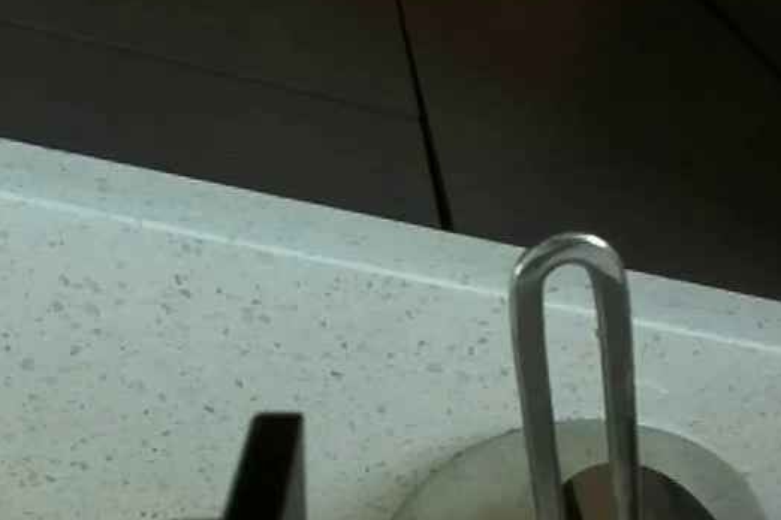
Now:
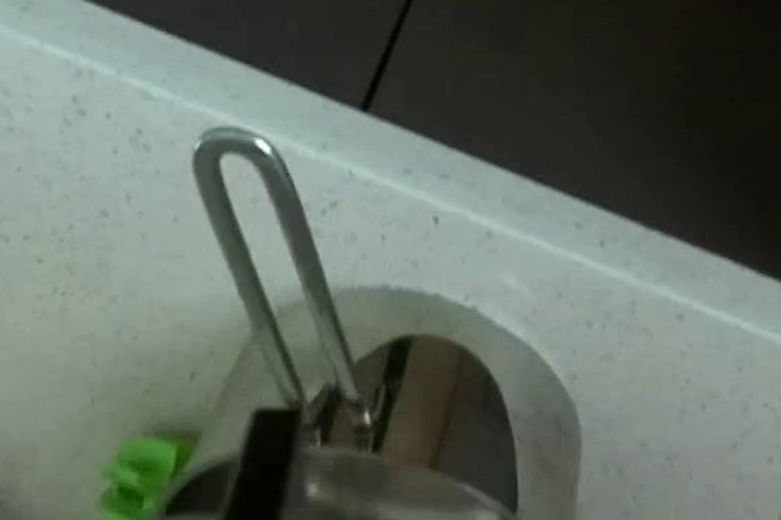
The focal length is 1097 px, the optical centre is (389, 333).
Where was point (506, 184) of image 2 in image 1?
[647, 284]
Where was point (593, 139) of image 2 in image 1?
[664, 234]
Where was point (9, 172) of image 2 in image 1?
[92, 382]
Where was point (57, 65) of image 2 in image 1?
[158, 242]
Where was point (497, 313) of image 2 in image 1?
[665, 423]
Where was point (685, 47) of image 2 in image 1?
[681, 140]
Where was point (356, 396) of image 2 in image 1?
out of view
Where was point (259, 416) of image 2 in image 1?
on the gripper
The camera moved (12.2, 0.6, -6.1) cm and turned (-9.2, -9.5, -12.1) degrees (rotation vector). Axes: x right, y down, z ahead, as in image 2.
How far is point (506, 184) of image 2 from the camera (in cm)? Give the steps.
Same point in image 1: (647, 284)
Lens distortion: small
With the camera's turn undone = (647, 284) rotated by (9.2, 9.5, 12.1) degrees = (878, 178)
Shift in x = 878 - 506 = 372 px
Pixels from centre = 878 - 389 = 489 px
Depth = (focal length * move right - pixels from centre * move ahead) / shift = (1097 * 12.2 - 489 * (-6.1)) / 372 = (13383.4 - (-2982.9)) / 372 = 16366.3 / 372 = 44.0 cm
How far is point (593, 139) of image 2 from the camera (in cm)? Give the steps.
Same point in image 1: (664, 234)
Lens distortion: small
With the camera's turn undone = (664, 234) rotated by (9.2, 9.5, 12.1) degrees = (912, 128)
Shift in x = 912 - 593 = 319 px
Pixels from centre = 912 - 389 = 523 px
Depth = (focal length * move right - pixels from centre * move ahead) / shift = (1097 * 12.2 - 523 * (-6.1)) / 319 = (13383.4 - (-3190.3)) / 319 = 16573.7 / 319 = 52.0 cm
